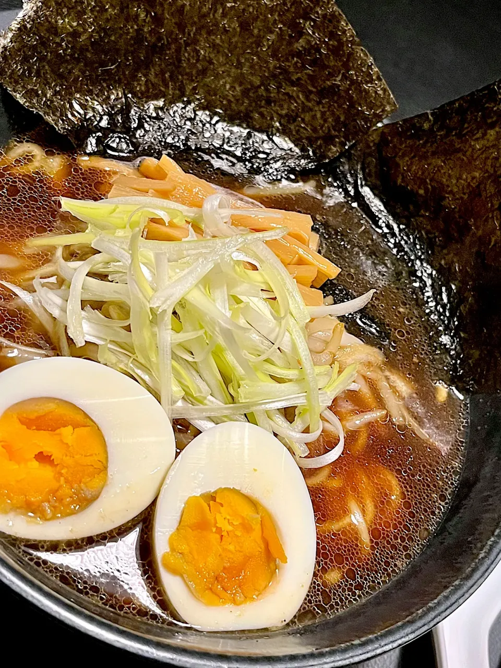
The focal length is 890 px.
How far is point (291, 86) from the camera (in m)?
0.33
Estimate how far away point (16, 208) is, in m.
0.29
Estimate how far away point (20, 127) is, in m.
0.30
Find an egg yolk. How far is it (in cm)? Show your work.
Position in the image: (224, 548)
Endpoints: (199, 497), (251, 600)
Span in the image = sqrt((251 - 199)**2 + (600 - 497)**2) = 115 px
Real span ~ 2.8 cm
Depth = focal length * real span / span in the image = 890 * 2.8 / 115 = 21.7 cm
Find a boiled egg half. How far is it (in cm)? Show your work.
Position in the image: (234, 530)
Endpoints: (233, 422), (236, 629)
Span in the image = sqrt((236 - 233)**2 + (629 - 422)**2) = 207 px
Real span ~ 5.2 cm
Depth = focal length * real span / span in the image = 890 * 5.2 / 207 = 22.4 cm
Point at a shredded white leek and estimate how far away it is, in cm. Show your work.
Position in the image: (194, 316)
Endpoints: (37, 238), (341, 428)
Span in the image = sqrt((341 - 37)**2 + (428 - 238)**2) = 358 px
Real span ~ 10.1 cm
Depth = focal length * real span / span in the image = 890 * 10.1 / 358 = 25.1 cm
